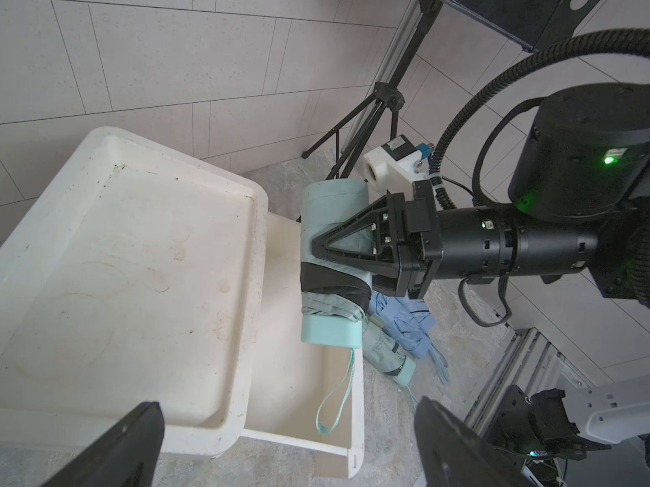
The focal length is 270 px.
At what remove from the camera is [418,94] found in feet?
2.70

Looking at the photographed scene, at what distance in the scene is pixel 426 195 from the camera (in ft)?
0.77

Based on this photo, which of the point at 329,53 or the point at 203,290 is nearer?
the point at 203,290

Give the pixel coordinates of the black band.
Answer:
(334, 280)

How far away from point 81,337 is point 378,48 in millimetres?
859

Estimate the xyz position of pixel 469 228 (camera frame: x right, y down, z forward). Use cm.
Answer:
(11.6, -1.1, 24.2)

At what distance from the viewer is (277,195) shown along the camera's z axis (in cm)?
70.4

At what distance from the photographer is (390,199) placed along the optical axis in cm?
24.6

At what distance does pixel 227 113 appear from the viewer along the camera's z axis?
0.57 metres

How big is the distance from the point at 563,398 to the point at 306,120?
0.76 meters

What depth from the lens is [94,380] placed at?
0.578 ft

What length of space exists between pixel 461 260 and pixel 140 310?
0.27 metres

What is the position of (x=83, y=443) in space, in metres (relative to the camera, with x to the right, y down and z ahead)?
(-0.151, 0.117, 0.147)

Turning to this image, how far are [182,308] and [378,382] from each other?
16.95 inches

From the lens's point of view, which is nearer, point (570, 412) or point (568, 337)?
point (570, 412)

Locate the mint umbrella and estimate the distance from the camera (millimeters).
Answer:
[327,203], 282 millimeters

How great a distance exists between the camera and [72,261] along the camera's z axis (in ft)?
0.69

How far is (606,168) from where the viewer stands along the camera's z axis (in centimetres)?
19.9

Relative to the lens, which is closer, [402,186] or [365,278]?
[365,278]
